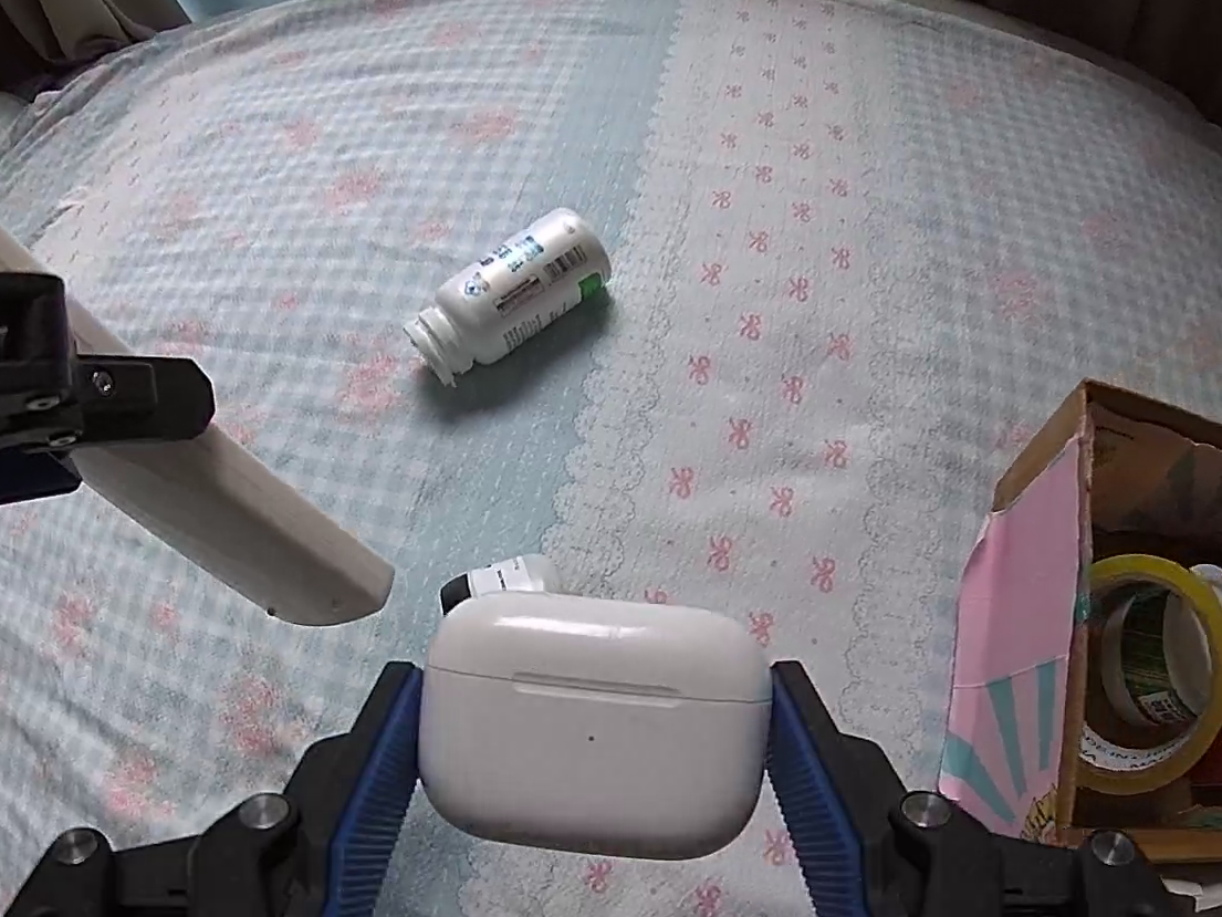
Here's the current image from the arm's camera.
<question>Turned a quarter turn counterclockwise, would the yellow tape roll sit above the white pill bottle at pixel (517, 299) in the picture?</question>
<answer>Yes</answer>
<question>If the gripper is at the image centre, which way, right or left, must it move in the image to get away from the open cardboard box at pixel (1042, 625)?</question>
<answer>Left</answer>
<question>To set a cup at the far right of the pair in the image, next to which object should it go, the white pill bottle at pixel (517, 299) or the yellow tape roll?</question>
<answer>The yellow tape roll</answer>
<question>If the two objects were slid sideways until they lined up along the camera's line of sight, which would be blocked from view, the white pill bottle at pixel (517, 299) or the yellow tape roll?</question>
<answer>The white pill bottle</answer>
